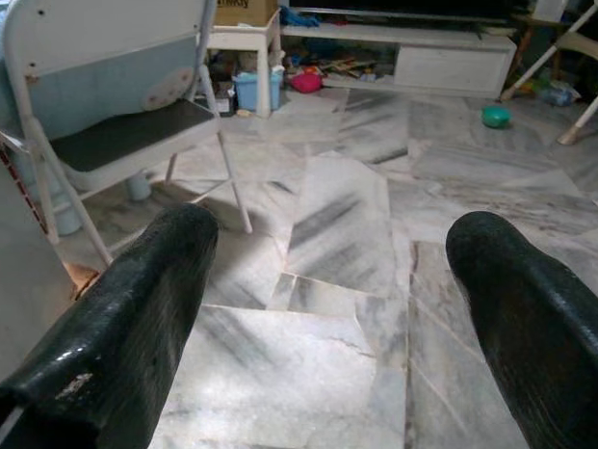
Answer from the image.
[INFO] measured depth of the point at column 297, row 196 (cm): 139.9
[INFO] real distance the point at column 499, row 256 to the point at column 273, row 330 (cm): 94.1
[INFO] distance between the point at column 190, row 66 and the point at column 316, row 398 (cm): 82.8
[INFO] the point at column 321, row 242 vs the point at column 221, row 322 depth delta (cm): 22.4
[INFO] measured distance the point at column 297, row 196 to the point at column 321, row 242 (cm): 25.0
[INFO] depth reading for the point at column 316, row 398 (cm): 85.5
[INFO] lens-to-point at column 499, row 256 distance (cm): 8.2
